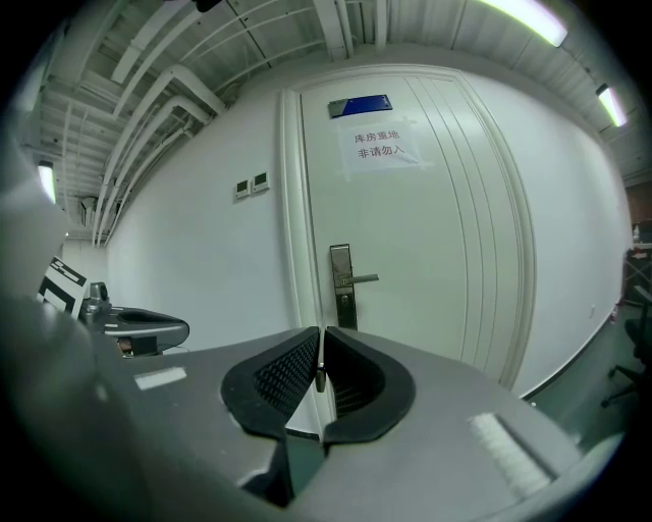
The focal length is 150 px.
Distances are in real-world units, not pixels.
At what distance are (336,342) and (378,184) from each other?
0.561 metres

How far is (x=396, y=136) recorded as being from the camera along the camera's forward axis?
0.487m

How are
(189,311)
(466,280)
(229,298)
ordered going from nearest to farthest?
(466,280), (229,298), (189,311)

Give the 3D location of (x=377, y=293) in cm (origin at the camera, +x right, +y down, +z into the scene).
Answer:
(18.2, 12.2, 51.7)

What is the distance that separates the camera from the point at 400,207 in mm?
495

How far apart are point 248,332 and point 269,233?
1.584ft

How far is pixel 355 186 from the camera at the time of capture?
531 mm

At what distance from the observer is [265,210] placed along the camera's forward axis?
624mm

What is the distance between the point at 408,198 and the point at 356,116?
0.431 m

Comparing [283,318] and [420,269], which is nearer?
[420,269]

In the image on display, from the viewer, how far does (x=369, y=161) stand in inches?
20.30

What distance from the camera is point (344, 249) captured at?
1.758 feet

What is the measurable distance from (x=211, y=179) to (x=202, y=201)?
13.6 centimetres

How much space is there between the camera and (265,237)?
24.54 inches

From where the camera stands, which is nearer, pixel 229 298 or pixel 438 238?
pixel 438 238

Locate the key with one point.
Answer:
(321, 376)

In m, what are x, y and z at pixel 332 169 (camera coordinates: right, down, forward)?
(0.027, -0.345, 0.548)

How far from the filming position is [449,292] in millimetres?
455
